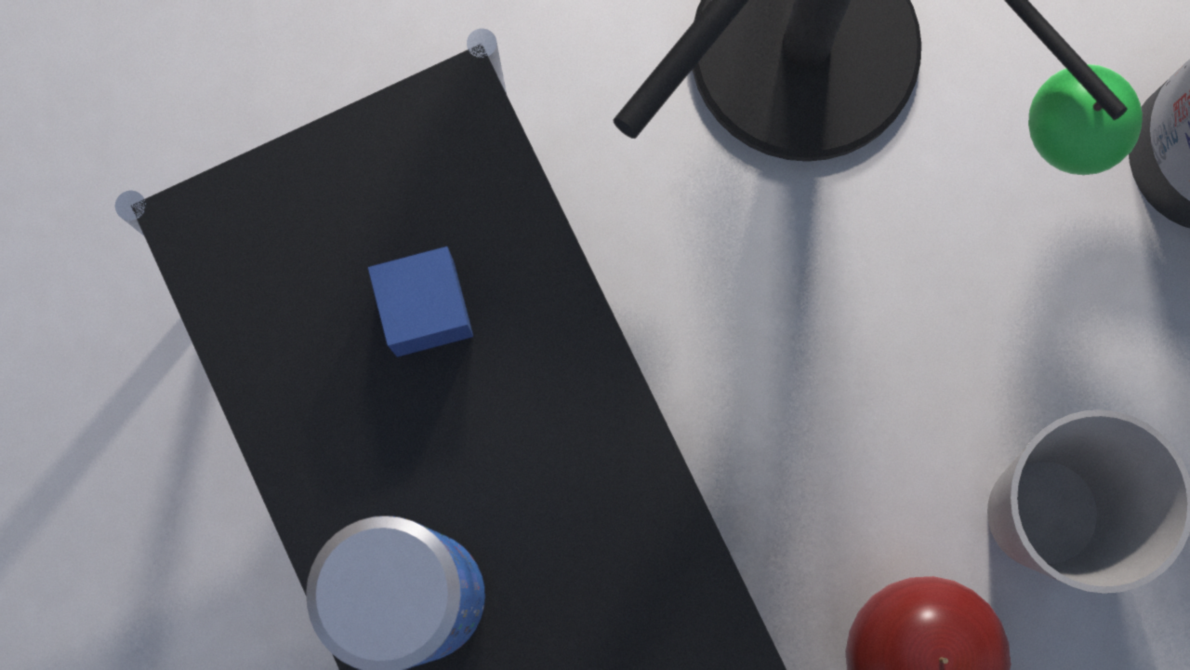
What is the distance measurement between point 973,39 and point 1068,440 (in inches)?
9.18

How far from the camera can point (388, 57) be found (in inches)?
38.51

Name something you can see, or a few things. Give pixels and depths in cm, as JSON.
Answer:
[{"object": "cup", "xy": [1093, 502], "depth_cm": 93.6}, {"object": "ball", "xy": [1081, 126], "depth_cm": 67.8}]

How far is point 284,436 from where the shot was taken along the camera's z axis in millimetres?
754

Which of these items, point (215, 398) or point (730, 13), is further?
point (215, 398)

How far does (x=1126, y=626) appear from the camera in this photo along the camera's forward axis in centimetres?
93.0

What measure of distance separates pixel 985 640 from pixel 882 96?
0.293 metres

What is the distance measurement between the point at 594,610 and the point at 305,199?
0.702ft

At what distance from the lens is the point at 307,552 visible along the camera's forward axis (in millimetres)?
747

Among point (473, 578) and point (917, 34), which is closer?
point (473, 578)

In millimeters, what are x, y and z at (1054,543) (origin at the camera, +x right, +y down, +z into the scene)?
(239, 109, 933)

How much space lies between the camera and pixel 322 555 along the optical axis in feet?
2.021

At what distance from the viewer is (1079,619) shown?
0.931m

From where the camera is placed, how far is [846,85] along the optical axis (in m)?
0.960

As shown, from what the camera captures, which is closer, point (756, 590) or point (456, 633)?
point (456, 633)

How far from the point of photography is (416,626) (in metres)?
0.610

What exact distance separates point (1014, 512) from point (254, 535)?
1.278 feet

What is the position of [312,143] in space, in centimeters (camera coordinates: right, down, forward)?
(-12.2, -8.2, 77.3)
